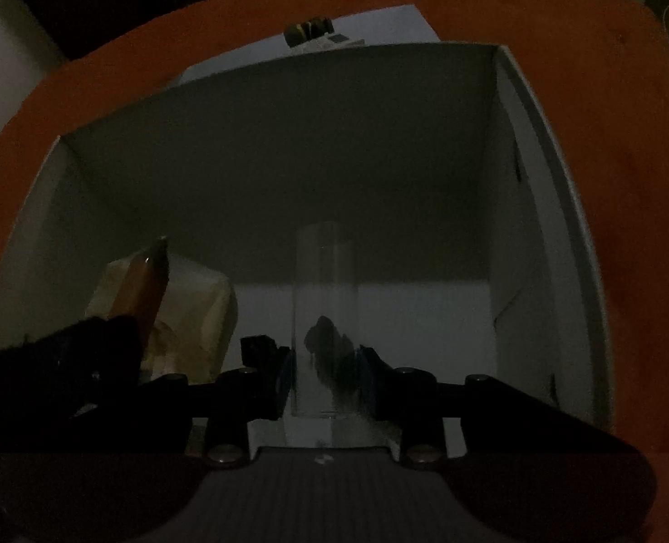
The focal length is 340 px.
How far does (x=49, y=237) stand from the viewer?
207mm

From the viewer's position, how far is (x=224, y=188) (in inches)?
10.95

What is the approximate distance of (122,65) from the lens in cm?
59.8

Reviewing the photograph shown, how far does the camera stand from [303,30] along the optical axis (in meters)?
0.32

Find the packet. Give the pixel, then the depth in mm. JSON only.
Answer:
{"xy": [200, 306], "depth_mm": 243}

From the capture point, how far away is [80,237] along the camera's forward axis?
0.799ft

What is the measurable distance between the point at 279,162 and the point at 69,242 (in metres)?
0.20

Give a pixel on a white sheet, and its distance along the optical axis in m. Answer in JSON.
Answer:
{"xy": [372, 25], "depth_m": 0.387}

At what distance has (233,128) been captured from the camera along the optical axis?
21.6 cm

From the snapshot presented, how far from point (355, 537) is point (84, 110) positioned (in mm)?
906

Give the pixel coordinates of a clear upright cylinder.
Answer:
(324,288)

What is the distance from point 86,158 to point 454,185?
0.32m

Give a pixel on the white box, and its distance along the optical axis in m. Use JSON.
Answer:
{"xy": [549, 161], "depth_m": 0.113}

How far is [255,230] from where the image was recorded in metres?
0.29

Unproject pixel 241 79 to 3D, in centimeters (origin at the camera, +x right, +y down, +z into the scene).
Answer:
(-5.6, -11.8, 17.8)

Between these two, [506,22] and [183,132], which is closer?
[183,132]

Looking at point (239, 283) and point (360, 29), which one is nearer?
point (239, 283)

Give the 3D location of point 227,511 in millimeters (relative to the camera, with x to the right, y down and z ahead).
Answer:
(-16, 37, 40)

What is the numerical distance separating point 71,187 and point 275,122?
0.20 meters

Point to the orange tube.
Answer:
(147, 283)

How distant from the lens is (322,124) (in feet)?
0.70

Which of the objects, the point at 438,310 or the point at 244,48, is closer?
the point at 438,310
